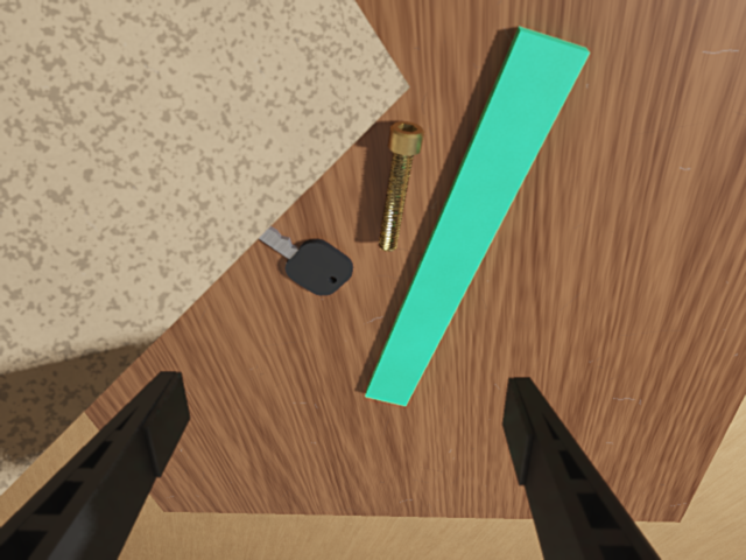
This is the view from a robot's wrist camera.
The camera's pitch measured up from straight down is 41 deg.
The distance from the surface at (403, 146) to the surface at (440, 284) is 7.1cm.
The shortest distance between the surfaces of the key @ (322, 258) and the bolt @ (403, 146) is 1.9cm.
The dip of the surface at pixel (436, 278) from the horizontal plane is 0 deg.
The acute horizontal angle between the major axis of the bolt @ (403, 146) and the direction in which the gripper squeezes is 83 deg.
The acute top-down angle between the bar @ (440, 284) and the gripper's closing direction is 75 deg.
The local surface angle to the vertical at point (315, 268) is 90 deg.
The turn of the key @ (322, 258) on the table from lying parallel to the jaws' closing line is 41 deg.
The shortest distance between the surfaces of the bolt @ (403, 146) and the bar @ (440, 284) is 1.3cm.
